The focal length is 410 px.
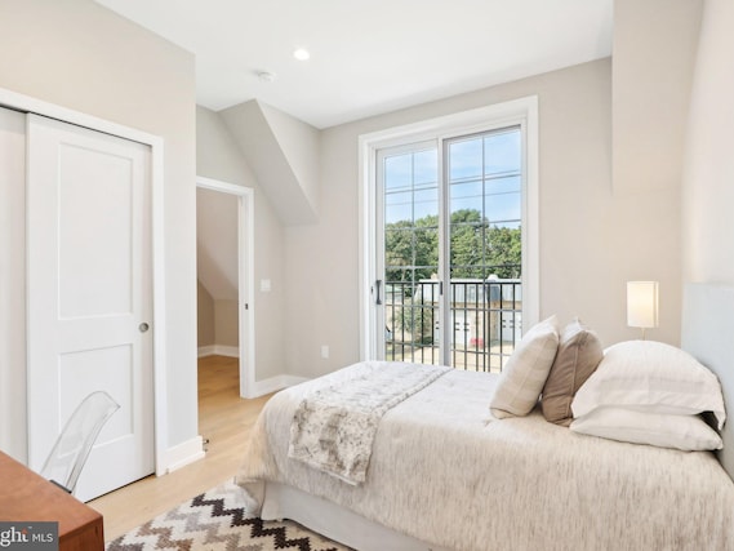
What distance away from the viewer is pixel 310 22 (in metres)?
2.49

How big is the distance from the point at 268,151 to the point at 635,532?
376cm

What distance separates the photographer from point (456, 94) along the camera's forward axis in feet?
11.3

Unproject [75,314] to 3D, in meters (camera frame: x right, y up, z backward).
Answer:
(-1.57, -0.21, -2.27)

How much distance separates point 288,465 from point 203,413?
2.16m

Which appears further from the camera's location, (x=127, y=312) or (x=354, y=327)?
(x=354, y=327)

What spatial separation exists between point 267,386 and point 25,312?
8.22ft

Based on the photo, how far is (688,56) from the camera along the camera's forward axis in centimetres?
219

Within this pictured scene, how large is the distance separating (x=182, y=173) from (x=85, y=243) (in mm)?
757

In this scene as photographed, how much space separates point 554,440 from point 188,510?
1876 mm

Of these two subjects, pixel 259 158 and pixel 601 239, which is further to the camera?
pixel 259 158

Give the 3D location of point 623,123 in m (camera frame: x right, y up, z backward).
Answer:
(1.64, 0.97, -2.55)

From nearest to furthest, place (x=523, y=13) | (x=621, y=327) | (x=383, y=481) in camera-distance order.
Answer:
(x=383, y=481), (x=523, y=13), (x=621, y=327)

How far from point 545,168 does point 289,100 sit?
2231 millimetres

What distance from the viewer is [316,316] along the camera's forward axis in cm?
434

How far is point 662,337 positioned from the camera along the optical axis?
269 centimetres

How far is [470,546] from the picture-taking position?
1426mm

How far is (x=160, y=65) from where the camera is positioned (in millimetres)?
2655

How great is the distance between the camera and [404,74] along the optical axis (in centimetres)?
311

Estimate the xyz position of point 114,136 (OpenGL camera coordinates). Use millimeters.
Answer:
(-1459, 806, -2418)

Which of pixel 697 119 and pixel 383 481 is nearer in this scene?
pixel 383 481

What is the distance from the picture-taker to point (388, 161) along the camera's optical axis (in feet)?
13.3

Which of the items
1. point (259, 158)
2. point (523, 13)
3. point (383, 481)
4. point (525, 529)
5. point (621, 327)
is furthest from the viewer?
point (259, 158)
